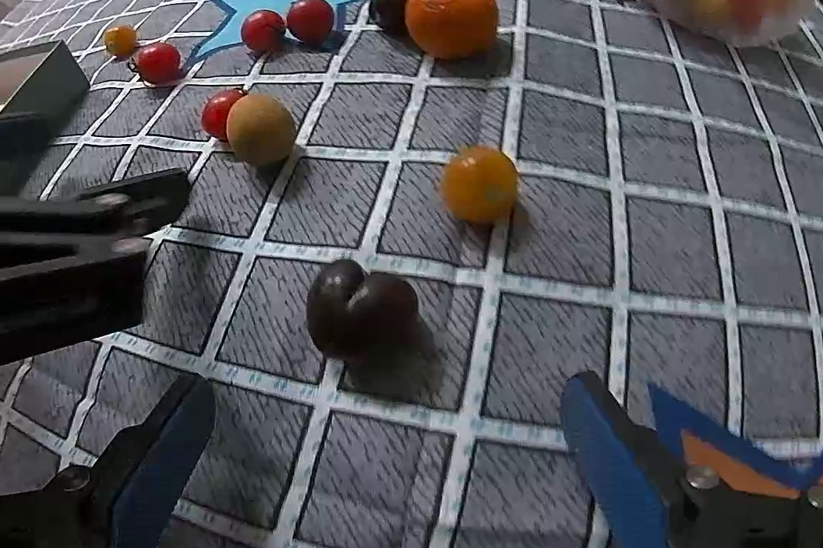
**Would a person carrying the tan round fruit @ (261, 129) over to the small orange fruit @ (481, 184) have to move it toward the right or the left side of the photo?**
right

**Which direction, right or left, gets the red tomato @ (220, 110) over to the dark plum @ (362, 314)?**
right

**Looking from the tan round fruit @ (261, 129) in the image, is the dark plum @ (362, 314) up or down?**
down

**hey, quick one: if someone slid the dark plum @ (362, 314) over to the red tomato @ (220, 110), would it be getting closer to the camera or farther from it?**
farther

